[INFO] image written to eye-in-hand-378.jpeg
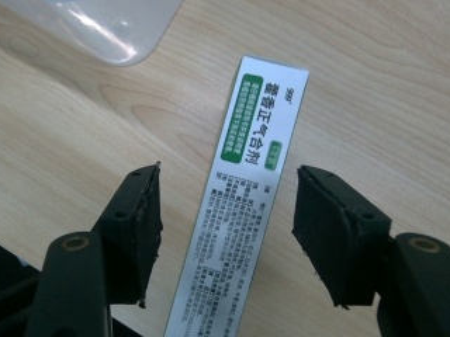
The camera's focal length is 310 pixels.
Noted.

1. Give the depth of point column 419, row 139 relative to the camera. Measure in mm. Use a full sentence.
Looking through the camera, point column 419, row 139 is about 220 mm away.
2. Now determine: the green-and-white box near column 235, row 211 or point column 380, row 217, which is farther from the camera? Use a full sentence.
Of the pair the green-and-white box near column 235, row 211 and point column 380, row 217, the one farther out is the green-and-white box near column 235, row 211.
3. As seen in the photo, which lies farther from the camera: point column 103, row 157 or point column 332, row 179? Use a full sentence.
Of point column 103, row 157 and point column 332, row 179, the one sitting further away is point column 103, row 157.
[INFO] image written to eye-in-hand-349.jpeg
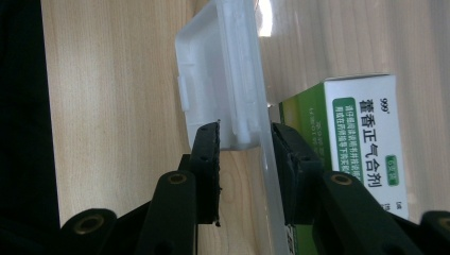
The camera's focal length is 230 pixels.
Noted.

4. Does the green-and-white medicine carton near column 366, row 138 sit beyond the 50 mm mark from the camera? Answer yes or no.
yes
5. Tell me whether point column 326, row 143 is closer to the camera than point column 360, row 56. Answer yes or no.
yes
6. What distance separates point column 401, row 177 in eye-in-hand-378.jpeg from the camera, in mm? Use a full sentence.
Measured from the camera, point column 401, row 177 in eye-in-hand-378.jpeg is 218 mm away.
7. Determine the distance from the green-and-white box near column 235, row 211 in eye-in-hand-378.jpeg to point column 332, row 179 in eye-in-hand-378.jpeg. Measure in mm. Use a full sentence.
As the crow flies, the green-and-white box near column 235, row 211 in eye-in-hand-378.jpeg to point column 332, row 179 in eye-in-hand-378.jpeg is 39 mm.
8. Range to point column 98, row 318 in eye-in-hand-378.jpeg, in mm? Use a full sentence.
The camera sees point column 98, row 318 in eye-in-hand-378.jpeg at a depth of 47 mm.
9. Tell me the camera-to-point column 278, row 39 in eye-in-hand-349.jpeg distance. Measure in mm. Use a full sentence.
The camera is separated from point column 278, row 39 in eye-in-hand-349.jpeg by 185 mm.
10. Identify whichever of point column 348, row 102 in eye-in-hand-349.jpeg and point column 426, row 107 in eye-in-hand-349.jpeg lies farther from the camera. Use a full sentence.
Between point column 348, row 102 in eye-in-hand-349.jpeg and point column 426, row 107 in eye-in-hand-349.jpeg, the object deeper in the scene is point column 426, row 107 in eye-in-hand-349.jpeg.
